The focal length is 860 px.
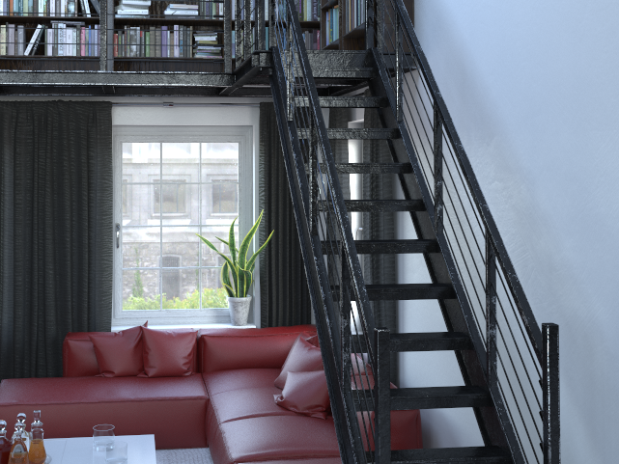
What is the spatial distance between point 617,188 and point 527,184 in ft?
2.17

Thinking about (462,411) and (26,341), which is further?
(26,341)

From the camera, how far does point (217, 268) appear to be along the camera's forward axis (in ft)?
22.8

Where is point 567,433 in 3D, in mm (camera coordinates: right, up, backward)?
(965, -752, -3417)

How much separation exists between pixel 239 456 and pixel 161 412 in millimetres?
1263

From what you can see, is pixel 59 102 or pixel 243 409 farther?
pixel 59 102

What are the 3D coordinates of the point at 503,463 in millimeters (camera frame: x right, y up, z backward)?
(685, -818, -3223)

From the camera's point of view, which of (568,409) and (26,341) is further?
(26,341)

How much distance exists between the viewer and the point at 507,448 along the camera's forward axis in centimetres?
325

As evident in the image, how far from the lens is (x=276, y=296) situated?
6851 millimetres

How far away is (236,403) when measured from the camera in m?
5.51

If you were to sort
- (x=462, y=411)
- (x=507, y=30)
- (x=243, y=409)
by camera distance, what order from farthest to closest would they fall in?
(x=243, y=409) > (x=462, y=411) > (x=507, y=30)

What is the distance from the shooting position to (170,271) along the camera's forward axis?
690 centimetres

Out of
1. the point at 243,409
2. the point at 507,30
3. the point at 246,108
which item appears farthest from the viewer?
the point at 246,108

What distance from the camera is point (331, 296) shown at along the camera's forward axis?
345cm

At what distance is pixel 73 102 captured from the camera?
6.41 metres

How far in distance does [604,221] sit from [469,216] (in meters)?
1.20

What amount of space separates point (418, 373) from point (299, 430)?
2.48 feet

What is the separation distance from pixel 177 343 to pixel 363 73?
8.57 feet

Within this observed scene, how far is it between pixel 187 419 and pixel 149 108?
2.41 m

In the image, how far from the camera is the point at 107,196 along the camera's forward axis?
6530 millimetres

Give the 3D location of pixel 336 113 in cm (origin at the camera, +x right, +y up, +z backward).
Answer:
(20, 90, -644)

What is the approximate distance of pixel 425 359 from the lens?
4.96m
